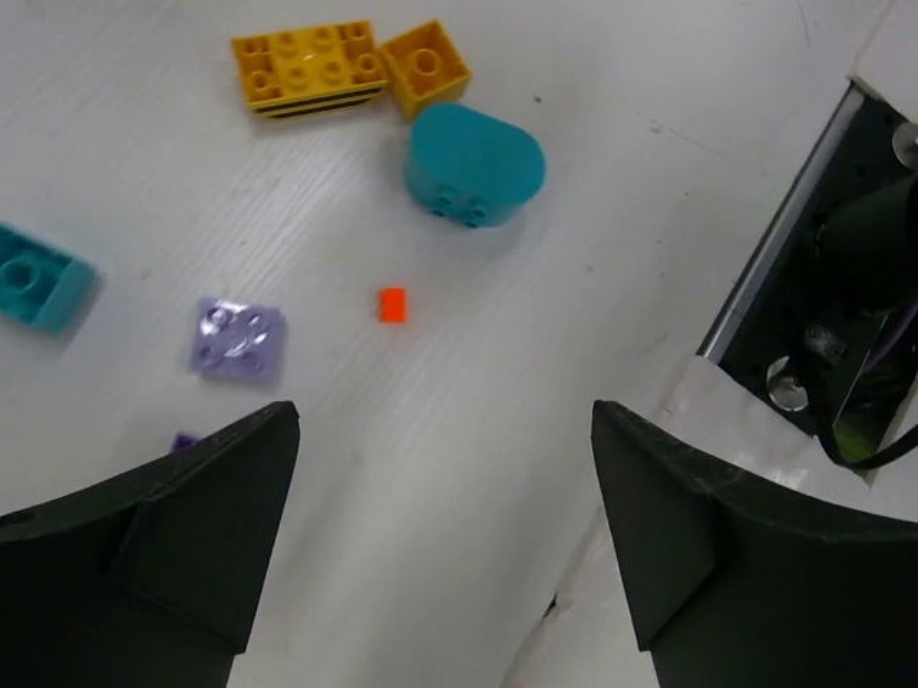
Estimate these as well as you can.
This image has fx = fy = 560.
[request] If the rounded teal lego at pixel (474, 165) were pulled directly toward the lime-yellow lego at pixel (313, 70), would it move to the right or left in the image?
[reply] left
[request] Which way would you flick the lilac lego at pixel (237, 337), left or right from the camera's view, to widen its gap to the rounded teal lego at pixel (474, 165)?
[reply] left
[request] Trimming the picture from its left side, which would disappear sooner: the lilac lego at pixel (237, 337) or the orange lego at pixel (393, 300)?
[reply] the lilac lego
[request] If this image were displayed mirrored, would the lime-yellow lego at pixel (313, 70) show up on the right or left half?
[reply] right
